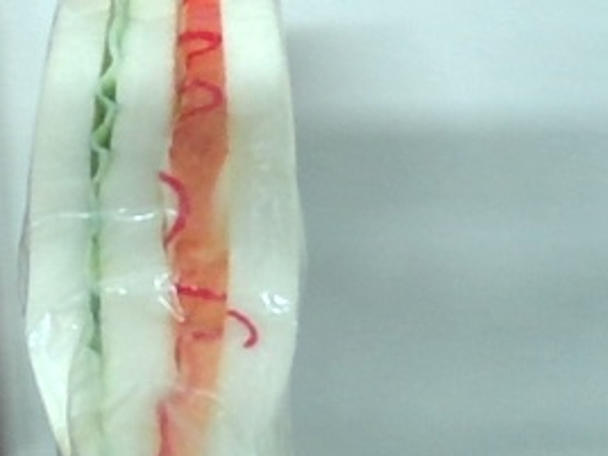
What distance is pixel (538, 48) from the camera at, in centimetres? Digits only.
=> 30
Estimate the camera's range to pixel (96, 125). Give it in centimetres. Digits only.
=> 15
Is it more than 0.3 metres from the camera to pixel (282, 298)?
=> no
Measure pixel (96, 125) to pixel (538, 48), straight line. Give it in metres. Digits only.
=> 0.19
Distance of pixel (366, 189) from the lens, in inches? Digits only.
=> 12
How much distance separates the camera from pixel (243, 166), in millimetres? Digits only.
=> 145
